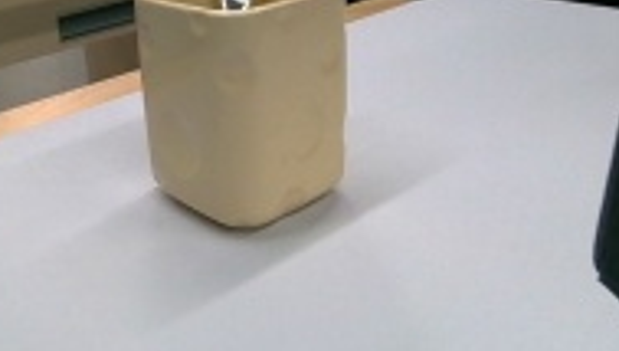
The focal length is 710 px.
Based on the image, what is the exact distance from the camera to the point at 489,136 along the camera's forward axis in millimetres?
444

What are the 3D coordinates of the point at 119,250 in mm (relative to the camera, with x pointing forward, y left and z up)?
(330, 90, -36)

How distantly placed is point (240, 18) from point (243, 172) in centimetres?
7.2

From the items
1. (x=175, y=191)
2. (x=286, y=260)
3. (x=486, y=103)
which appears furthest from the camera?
(x=486, y=103)

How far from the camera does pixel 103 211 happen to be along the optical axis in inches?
14.27

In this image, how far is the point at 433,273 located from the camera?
1.052ft

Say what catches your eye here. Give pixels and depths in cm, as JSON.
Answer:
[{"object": "cup", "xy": [240, 100], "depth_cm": 30.7}]

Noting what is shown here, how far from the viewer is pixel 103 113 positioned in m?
0.481

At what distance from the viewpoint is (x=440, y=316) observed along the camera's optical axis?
29.5 cm

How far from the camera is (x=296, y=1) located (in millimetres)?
307

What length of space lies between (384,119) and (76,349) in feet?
0.858

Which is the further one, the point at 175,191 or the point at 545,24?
the point at 545,24

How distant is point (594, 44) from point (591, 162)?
0.706 ft

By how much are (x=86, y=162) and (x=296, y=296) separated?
177mm

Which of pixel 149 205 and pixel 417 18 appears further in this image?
pixel 417 18

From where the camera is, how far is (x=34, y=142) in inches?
17.20

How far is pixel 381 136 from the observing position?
0.445m

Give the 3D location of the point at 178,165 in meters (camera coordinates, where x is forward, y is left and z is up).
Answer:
(0.346, 0.065, 0.005)
